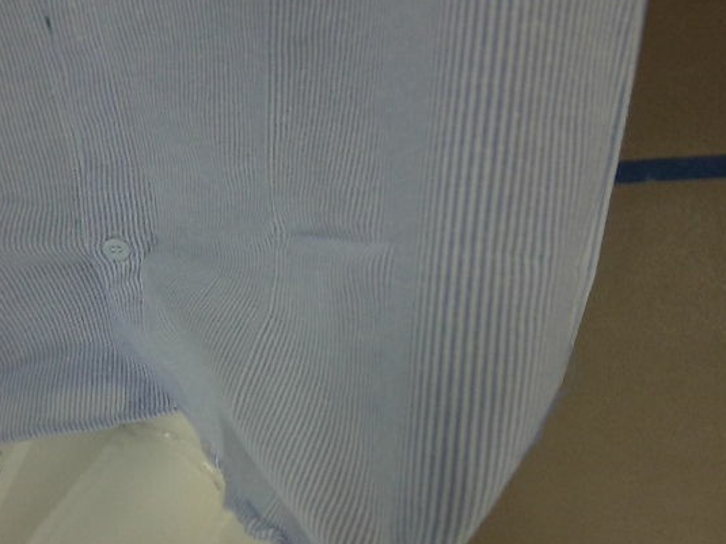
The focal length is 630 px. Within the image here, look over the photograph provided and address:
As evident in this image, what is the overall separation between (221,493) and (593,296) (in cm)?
25.7

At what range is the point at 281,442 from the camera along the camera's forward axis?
6.99 inches

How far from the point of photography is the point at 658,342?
0.295 m

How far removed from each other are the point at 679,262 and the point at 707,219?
0.073 ft

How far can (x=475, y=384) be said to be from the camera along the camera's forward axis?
15.3 cm

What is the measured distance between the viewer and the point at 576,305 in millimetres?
163

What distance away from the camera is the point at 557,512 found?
1.180ft

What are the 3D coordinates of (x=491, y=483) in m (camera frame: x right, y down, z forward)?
(0.031, 0.051, 0.153)

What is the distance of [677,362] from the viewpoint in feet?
0.977

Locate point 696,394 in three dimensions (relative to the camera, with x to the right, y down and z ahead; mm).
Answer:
(160, 58, 303)

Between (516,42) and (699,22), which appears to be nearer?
(516,42)

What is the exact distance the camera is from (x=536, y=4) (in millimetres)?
153

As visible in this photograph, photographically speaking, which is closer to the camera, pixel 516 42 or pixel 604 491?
pixel 516 42

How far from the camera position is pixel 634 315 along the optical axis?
0.957ft

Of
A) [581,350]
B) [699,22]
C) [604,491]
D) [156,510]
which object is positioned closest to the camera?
[699,22]

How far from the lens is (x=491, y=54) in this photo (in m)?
0.154

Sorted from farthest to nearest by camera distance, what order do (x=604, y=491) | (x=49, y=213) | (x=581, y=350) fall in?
(x=604, y=491)
(x=581, y=350)
(x=49, y=213)

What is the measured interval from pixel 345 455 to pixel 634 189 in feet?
0.571

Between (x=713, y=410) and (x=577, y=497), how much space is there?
0.089 meters

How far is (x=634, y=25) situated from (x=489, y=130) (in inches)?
2.07

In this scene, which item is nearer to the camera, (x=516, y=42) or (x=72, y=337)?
(x=516, y=42)

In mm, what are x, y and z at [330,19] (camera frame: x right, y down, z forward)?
(-10, -80, 198)

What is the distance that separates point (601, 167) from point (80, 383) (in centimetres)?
21.9
